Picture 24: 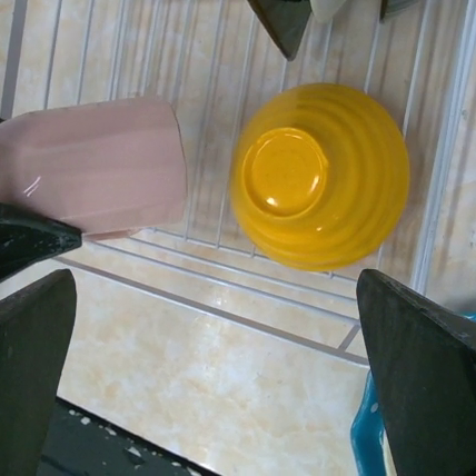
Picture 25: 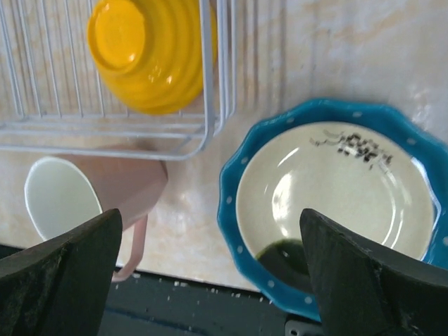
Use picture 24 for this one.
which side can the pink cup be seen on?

left

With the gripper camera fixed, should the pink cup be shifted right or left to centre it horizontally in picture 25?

right

